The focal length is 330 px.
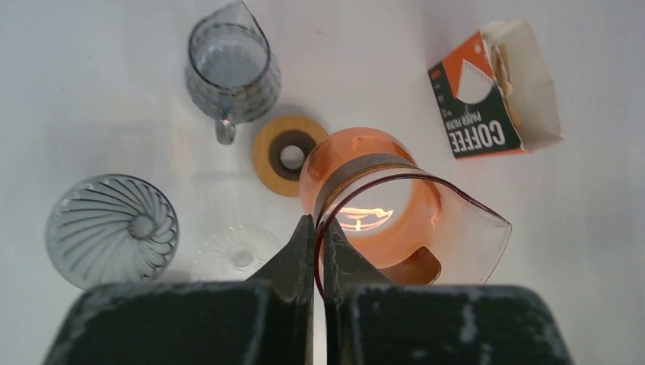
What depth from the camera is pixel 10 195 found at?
1.148ft

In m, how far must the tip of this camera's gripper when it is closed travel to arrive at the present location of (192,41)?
0.248

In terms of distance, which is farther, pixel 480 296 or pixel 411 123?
pixel 411 123

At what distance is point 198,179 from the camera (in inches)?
15.42

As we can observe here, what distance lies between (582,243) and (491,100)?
329 mm

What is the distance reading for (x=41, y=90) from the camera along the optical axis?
358 mm

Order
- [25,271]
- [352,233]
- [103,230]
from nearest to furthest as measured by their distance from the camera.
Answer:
[352,233] < [103,230] < [25,271]

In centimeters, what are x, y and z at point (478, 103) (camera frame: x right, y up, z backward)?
(17.7, 9.3, -37.4)

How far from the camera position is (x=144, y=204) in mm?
332

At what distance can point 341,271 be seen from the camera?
0.085 metres

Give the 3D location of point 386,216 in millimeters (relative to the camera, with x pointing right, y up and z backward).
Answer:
(32, -17, -171)

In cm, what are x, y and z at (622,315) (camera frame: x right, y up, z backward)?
(48.0, -21.3, -52.2)

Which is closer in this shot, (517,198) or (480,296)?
(480,296)

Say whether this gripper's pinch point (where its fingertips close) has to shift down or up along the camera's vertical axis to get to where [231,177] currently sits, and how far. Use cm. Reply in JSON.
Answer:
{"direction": "up", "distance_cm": 2.5}

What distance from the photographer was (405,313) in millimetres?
32

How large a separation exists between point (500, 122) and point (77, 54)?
476mm

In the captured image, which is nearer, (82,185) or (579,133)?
(82,185)

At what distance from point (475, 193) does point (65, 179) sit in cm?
51.9

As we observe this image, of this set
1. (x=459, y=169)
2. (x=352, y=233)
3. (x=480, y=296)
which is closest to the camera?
(x=480, y=296)

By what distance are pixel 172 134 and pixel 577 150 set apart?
59.2 cm

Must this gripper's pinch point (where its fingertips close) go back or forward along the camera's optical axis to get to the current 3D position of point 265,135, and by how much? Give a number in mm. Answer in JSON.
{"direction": "forward", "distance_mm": 238}

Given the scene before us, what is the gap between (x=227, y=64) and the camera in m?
0.311

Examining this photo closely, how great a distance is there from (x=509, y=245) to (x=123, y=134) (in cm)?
53.7

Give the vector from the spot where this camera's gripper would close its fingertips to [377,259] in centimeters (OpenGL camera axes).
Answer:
(2.9, -2.1, -1.9)

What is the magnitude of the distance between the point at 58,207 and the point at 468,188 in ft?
1.578

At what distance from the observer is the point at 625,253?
0.525m

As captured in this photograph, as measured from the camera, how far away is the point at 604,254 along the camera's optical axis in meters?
0.516
